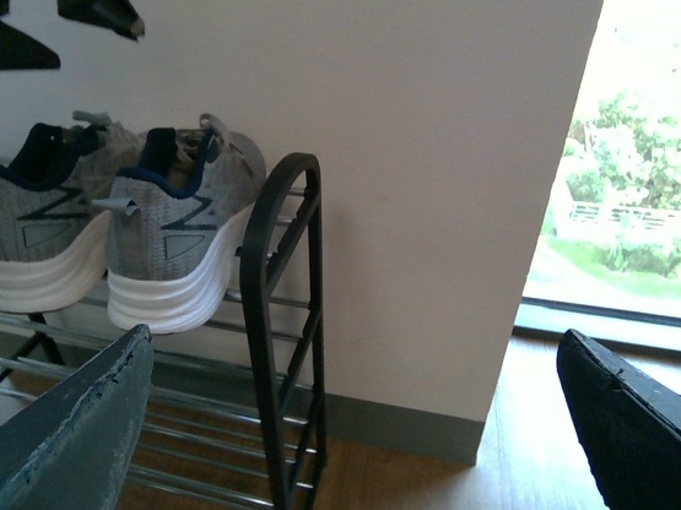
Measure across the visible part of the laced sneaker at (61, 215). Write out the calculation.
Real span ~ 13.8 cm
Opposite edges: (38, 124), (82, 296)
Span in pixels = sqrt((82 - 38)**2 + (296 - 124)**2) = 178 px
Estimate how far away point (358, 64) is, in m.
0.468
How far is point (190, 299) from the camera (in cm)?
29.7
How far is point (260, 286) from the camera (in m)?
0.354
